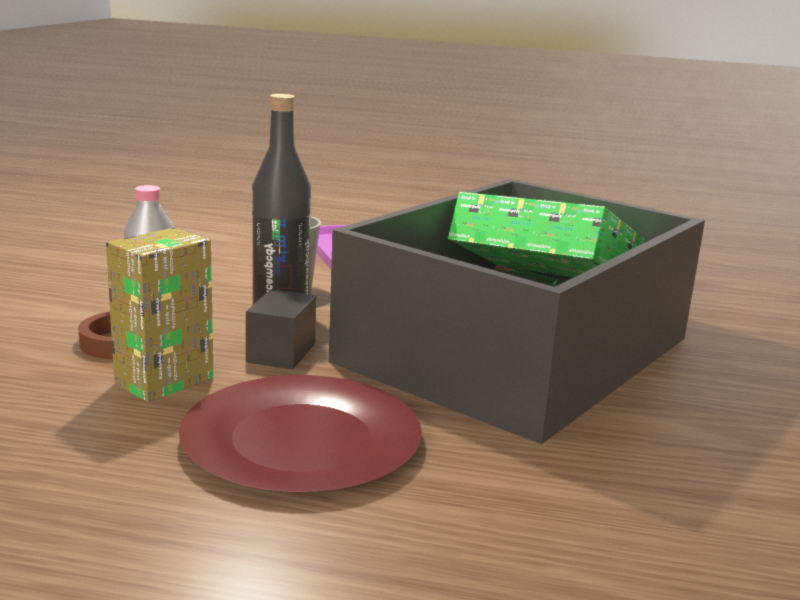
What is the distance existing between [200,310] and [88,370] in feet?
0.539

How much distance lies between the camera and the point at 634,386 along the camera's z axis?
1127mm

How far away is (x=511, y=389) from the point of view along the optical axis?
3.233 feet

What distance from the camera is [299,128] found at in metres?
2.612

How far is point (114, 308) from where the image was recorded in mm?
1020

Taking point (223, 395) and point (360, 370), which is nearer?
point (223, 395)

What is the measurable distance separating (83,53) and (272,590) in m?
3.730

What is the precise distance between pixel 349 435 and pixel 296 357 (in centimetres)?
18.8

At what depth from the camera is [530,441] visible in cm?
98.4

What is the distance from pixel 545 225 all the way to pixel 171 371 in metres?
0.491

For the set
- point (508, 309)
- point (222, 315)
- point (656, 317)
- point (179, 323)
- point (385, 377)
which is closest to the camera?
point (508, 309)

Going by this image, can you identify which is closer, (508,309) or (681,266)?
(508,309)

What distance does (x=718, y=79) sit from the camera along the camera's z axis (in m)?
4.358

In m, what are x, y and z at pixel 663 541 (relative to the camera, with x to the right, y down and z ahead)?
(0.234, 0.215, 0.825)

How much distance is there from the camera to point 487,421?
101.6 cm

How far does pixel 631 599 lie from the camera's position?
2.453ft

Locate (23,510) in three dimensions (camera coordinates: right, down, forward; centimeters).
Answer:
(-33.2, 18.6, 81.8)
